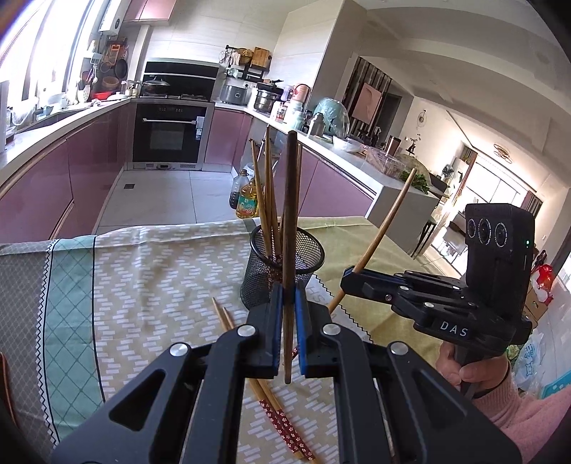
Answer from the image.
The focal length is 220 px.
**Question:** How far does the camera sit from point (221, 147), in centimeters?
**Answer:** 221.9 cm

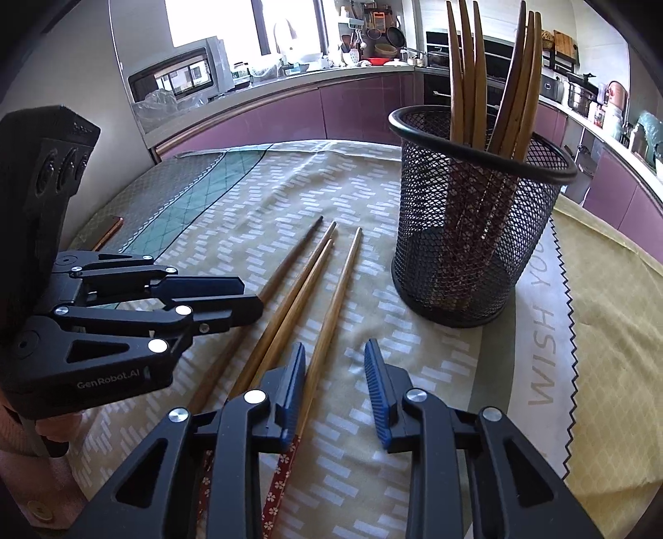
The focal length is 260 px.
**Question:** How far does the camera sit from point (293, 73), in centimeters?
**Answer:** 114.8 cm

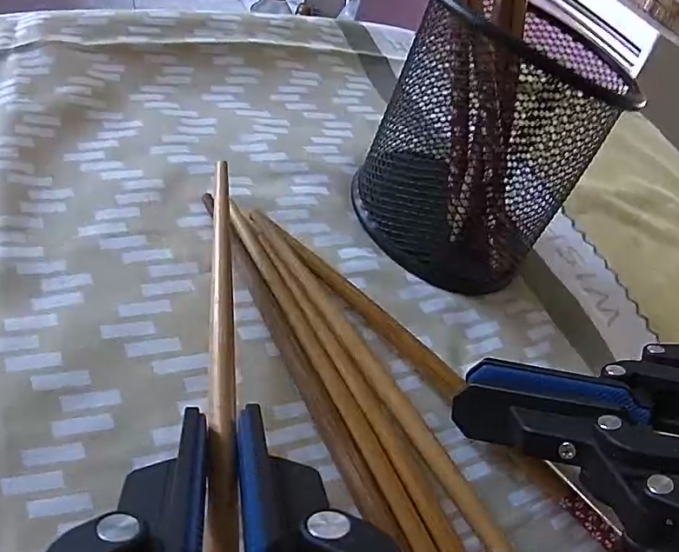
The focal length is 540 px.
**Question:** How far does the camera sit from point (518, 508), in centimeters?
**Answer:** 15.2 cm

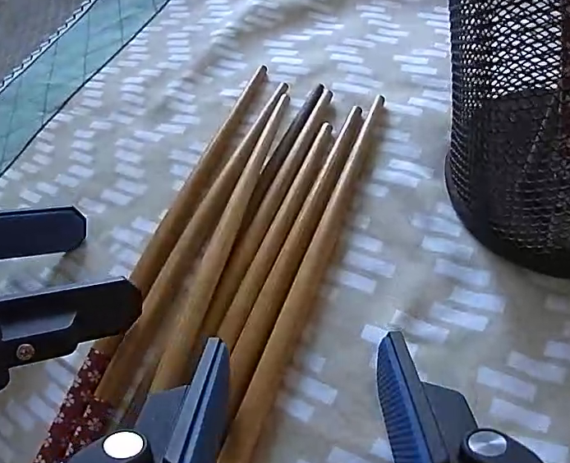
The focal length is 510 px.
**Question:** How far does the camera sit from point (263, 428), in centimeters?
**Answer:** 12.5 cm

